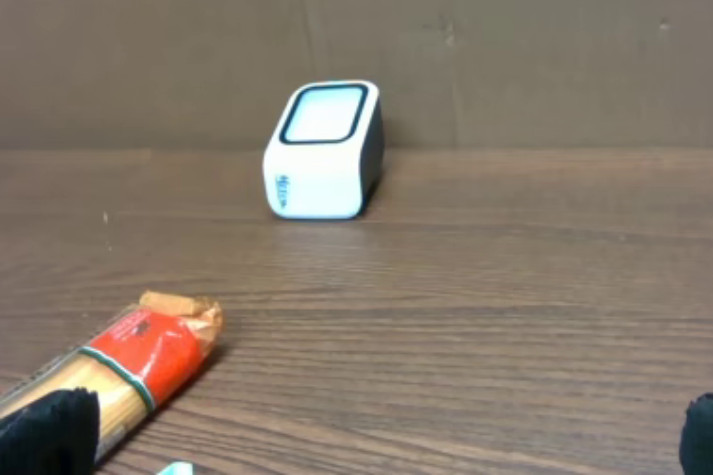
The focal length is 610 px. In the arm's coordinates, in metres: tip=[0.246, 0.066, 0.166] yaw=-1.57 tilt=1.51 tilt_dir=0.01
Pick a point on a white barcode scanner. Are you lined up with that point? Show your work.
White barcode scanner: at (323, 157)
Going straight down, the gripper lands: below the image
Offset right in the image: about -0.073 m
Offset up in the image: about 0.408 m
Image right, in the arm's axes = (cos(yaw), sin(yaw)) = (cos(-1.57), sin(-1.57)) = (0.001, -1.000)
Image up, in the arm's axes = (-sin(yaw), cos(yaw)) = (1.000, 0.001)
Move = offset right * image right + offset up * image up = -0.073 * (0.001, -1.000) + 0.408 * (1.000, 0.001) = (0.408, 0.073) m
Goal = tip + move = (0.246, 0.066) + (0.408, 0.073) = (0.654, 0.139) m
Length of the move = sqrt(0.408^2 + 0.073^2) = 0.414 m
Lined up (within 0.02 m)? 0.414 >= 0.02, so no
